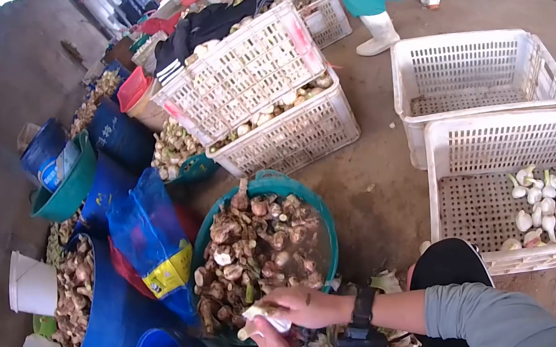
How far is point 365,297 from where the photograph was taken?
1.141 feet

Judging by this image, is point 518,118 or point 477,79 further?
point 477,79

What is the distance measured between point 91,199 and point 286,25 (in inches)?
43.37

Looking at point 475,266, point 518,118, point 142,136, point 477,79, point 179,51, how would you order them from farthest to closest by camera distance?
point 142,136
point 477,79
point 179,51
point 518,118
point 475,266

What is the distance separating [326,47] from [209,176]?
964 millimetres

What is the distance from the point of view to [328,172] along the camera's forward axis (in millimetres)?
1058

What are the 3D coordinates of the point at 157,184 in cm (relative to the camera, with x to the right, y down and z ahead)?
(-53.7, 4.2, 116.7)

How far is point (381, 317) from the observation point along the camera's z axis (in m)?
0.32

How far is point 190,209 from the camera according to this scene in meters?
1.40

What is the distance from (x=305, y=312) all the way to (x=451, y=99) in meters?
1.01

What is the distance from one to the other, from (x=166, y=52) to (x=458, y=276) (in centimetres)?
92.9

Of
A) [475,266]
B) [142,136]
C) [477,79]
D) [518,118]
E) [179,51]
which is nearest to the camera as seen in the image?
[475,266]

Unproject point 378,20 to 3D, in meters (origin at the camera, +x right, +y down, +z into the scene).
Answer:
(0.451, -0.746, 1.142)

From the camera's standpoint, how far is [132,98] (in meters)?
1.65

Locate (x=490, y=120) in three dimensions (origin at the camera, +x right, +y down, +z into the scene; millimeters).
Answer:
(522, -140, 545)

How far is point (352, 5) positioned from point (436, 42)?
514mm

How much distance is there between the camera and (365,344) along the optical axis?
0.31 metres

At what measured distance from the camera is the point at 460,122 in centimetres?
58.4

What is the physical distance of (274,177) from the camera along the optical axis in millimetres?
919

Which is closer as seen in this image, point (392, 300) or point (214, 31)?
point (392, 300)

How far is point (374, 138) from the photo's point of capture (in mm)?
1051

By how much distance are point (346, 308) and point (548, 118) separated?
69.5 centimetres

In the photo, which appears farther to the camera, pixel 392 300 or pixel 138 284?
pixel 138 284
